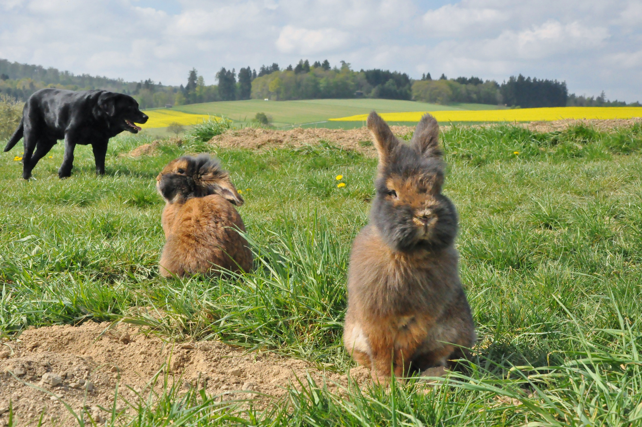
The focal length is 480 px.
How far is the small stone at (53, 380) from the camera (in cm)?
236.9
